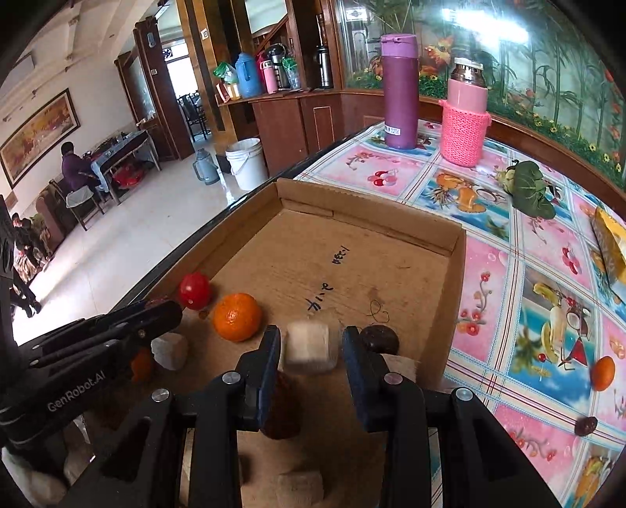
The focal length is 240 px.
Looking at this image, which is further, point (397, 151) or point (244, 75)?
point (244, 75)

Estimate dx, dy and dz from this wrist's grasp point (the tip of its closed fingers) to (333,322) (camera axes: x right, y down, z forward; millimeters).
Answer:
(16, 1, 41)

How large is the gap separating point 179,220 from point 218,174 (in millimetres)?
654

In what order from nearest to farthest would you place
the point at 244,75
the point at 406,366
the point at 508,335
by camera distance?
the point at 406,366 → the point at 508,335 → the point at 244,75

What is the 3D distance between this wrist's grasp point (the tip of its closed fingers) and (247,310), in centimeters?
5.1

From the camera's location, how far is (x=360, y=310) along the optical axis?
0.572 ft

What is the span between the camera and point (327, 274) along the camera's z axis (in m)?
0.20

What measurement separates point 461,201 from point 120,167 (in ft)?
13.78

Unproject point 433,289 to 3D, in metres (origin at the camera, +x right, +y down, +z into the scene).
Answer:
(0.102, 0.016, 0.177)

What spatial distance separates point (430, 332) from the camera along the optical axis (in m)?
0.15

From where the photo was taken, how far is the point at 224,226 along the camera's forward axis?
221 millimetres

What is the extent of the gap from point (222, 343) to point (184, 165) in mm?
3361

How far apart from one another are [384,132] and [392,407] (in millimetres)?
444

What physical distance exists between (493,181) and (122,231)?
2715mm

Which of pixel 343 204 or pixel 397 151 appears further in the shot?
pixel 397 151

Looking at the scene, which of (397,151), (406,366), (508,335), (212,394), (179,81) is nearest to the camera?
(212,394)

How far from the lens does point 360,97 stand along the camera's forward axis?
1.06 m

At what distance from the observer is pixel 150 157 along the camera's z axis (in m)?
2.84

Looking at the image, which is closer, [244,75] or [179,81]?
[244,75]

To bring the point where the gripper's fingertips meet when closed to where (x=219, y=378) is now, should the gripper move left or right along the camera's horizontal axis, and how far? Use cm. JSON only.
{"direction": "left", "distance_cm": 3.3}

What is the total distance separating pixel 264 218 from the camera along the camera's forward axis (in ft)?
0.85

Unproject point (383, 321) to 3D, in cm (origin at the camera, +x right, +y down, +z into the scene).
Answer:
(5.4, 3.7, 16.5)

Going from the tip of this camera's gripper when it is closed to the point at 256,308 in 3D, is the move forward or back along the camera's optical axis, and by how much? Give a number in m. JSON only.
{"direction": "forward", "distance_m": 0.033}

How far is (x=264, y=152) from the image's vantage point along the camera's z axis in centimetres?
171.2

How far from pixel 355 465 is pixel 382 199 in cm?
20.9

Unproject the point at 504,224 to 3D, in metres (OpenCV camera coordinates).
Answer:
(0.236, -0.055, 0.216)

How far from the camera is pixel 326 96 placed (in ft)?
3.67
